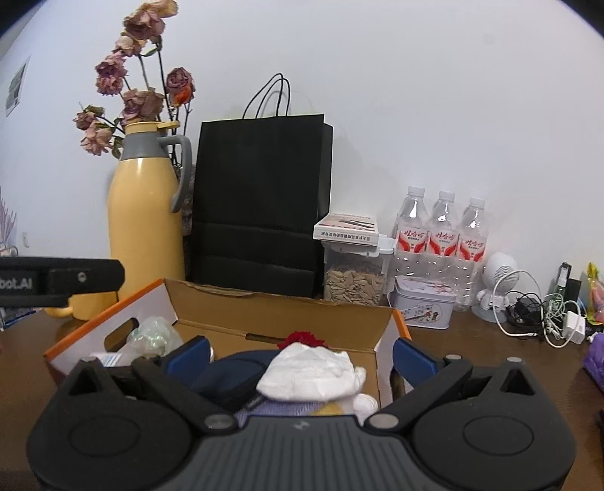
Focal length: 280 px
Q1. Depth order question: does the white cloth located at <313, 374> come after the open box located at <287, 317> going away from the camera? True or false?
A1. false

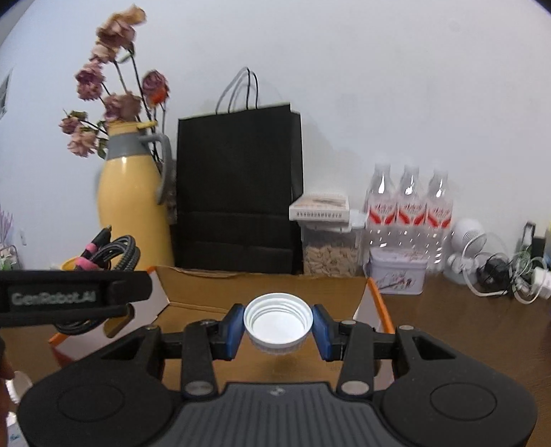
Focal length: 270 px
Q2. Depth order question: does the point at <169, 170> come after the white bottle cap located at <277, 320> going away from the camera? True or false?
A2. true

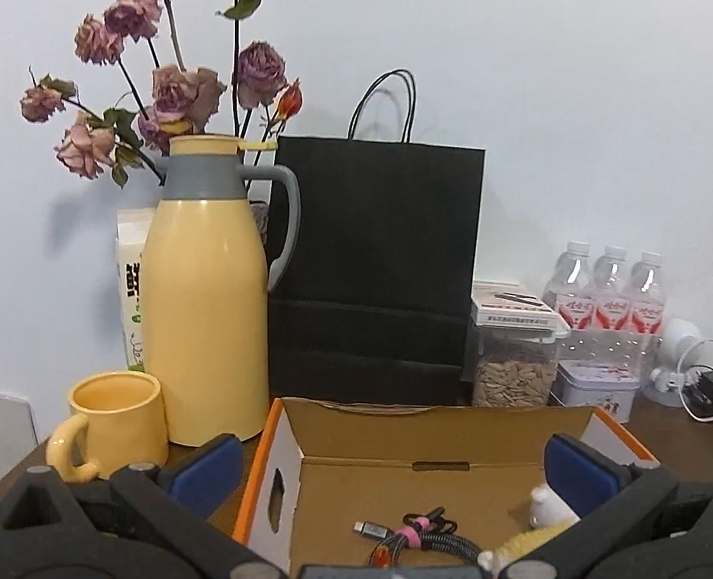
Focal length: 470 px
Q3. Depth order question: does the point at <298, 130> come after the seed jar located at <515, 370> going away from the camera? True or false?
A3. true

